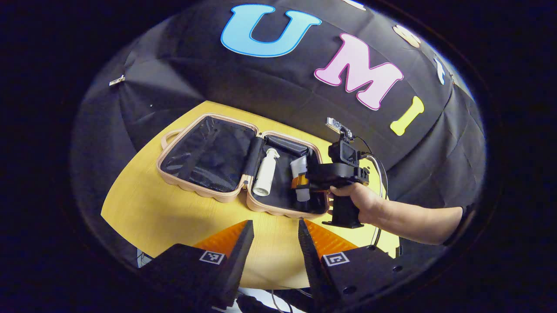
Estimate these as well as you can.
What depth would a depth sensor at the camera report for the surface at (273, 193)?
39.5 centimetres

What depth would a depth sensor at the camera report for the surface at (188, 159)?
32.3 centimetres

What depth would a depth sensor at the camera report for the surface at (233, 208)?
33.0 centimetres

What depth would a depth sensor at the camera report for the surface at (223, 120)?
48.3 centimetres

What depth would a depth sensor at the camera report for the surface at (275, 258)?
26.4 centimetres

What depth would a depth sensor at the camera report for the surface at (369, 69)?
37.1 centimetres

